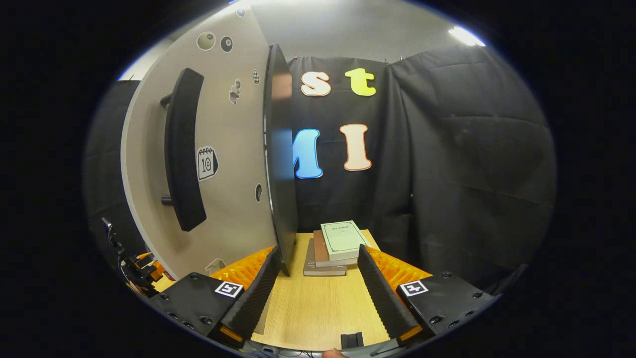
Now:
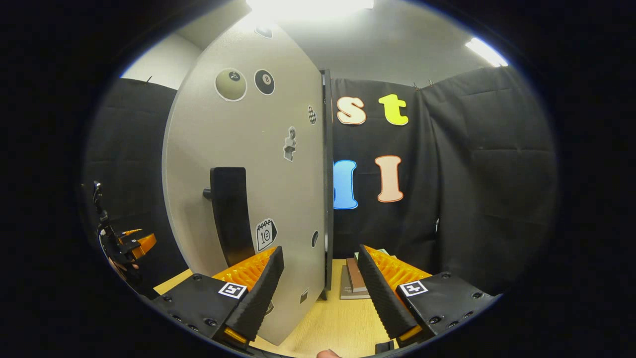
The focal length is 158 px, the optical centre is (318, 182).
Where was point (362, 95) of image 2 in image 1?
[329, 69]
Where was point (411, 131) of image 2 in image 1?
[379, 101]
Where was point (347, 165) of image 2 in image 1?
[310, 133]
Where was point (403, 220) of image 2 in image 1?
[374, 190]
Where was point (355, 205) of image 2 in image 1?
[319, 173]
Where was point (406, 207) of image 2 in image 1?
[376, 177]
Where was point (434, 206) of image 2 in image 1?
[407, 176]
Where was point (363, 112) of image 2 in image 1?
[328, 84]
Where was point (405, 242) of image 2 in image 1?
[378, 215]
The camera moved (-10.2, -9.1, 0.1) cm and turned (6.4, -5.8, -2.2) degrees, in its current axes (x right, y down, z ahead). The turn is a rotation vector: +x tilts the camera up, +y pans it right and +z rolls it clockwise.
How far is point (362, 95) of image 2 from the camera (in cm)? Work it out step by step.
In image 1: (329, 69)
Lens distortion: too large to triangulate
Estimated depth ≈ 82.9 cm
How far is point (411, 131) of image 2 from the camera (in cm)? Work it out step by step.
In image 1: (379, 101)
Lens distortion: too large to triangulate
Estimated depth ≈ 79.6 cm
